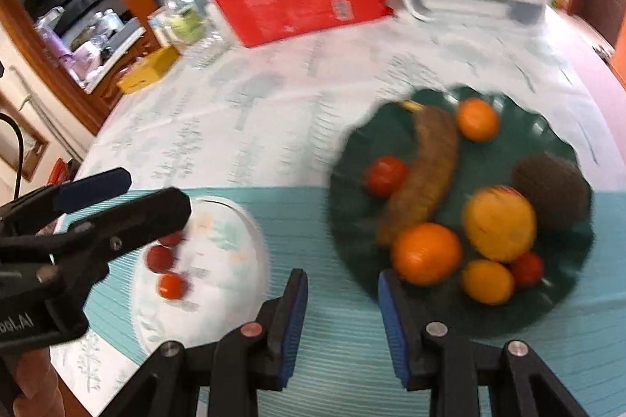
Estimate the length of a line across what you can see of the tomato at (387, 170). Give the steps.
Physical span ~ 3.6 cm
Edge pixels: (372, 194), (396, 158)
Apparent span = sqrt((396 - 372)**2 + (194 - 158)**2) = 43 px
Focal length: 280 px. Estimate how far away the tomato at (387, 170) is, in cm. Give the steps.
Distance from the camera = focal length * physical span / apparent span = 280 * 3.6 / 43 = 23.4 cm
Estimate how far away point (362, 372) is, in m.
0.181
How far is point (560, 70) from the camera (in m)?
0.277
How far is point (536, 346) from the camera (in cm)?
15.5
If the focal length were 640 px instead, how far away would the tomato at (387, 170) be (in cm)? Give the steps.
Distance from the camera = focal length * physical span / apparent span = 640 * 3.6 / 43 = 53.6 cm
